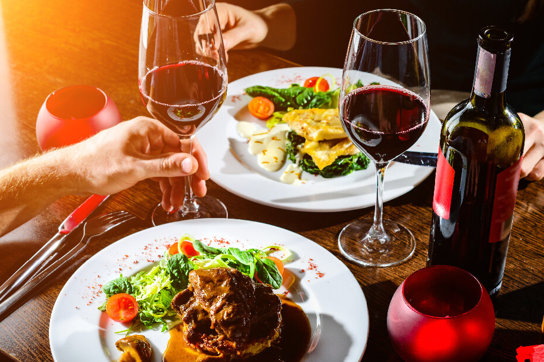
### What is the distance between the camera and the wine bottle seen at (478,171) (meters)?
0.791 meters

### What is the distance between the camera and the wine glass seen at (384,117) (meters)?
0.861 meters

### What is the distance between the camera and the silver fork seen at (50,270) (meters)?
0.914 meters

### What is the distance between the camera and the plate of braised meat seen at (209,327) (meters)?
0.822 meters

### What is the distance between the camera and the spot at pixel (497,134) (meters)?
0.785 meters

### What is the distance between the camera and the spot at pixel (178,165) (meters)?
0.936 meters

